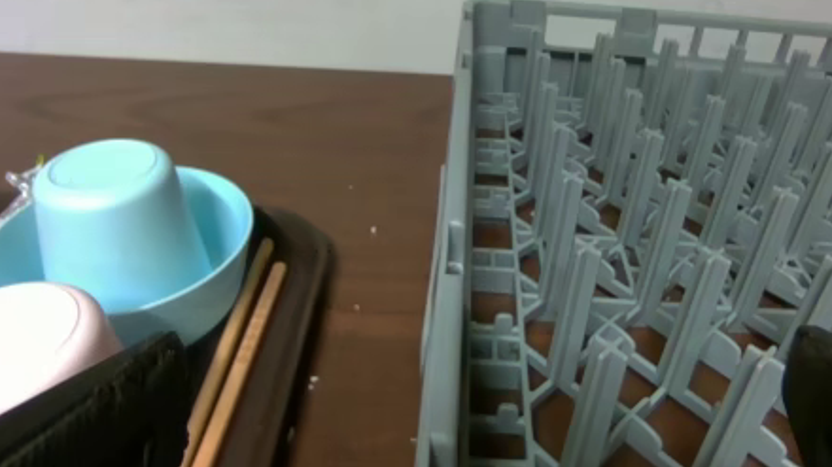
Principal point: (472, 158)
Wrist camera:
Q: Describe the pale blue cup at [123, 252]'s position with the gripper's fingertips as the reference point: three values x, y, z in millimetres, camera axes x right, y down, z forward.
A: (-150, 6, 168)
